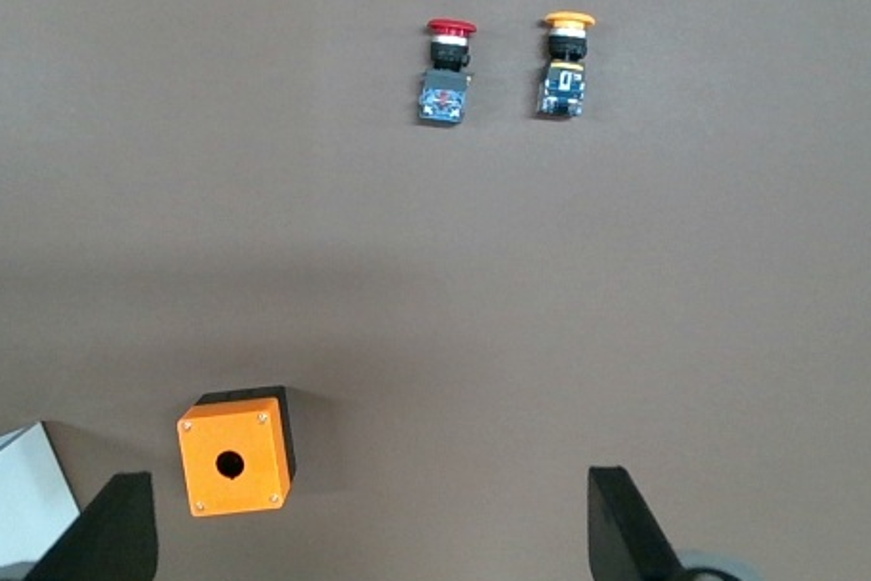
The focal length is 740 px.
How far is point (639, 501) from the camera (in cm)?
13.1
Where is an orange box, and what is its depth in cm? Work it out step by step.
Position in the image: (235, 439)
Edges: (230, 393), (243, 510)
Span in the image = √((243 - 230)² + (510 - 393)²) = 118 px
Physical span ≈ 9.1 cm
Depth = focal length · physical span / span in the image = 740 · 9.1 / 118 = 57.1 cm
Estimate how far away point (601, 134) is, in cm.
59.4
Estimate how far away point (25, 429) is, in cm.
60.2
